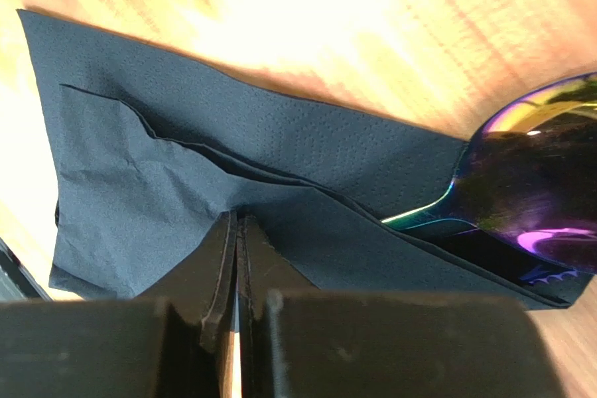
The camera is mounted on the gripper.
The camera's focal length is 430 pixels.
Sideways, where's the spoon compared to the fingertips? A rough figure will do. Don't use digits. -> sixty-five millimetres to the right
